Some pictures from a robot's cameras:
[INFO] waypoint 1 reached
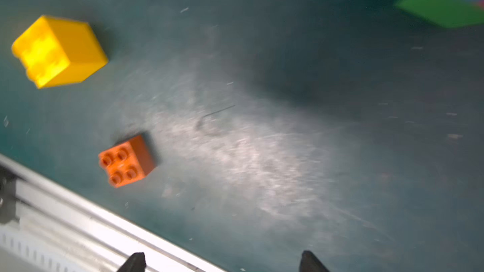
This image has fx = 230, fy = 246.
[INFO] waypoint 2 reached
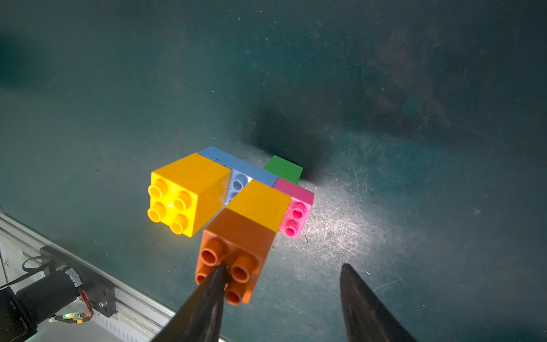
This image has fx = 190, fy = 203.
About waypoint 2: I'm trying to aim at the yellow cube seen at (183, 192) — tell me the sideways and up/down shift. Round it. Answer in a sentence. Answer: The alignment correction needed for the yellow cube seen at (183, 192) in the gripper's own frame is 6 cm left and 2 cm up.
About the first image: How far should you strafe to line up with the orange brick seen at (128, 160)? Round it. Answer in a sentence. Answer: The lateral offset of the orange brick seen at (128, 160) from the gripper fingertips is 8 cm left.
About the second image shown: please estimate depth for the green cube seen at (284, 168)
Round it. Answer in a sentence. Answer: The distance from the camera to the green cube seen at (284, 168) is 18 cm.
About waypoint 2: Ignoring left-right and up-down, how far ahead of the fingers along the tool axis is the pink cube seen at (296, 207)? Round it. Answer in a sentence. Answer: The forward distance from the fingertips along the approach axis to the pink cube seen at (296, 207) is 5 cm.
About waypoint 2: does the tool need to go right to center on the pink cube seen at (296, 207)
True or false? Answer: true
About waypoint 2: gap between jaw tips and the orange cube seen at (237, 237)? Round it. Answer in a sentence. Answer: The distance from the fingertips to the orange cube seen at (237, 237) is 3 cm.
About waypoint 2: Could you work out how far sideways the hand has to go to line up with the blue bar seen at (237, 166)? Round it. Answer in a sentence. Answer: Centering the tool tip on the blue bar seen at (237, 166) calls for a sideways translation of 3 cm left.
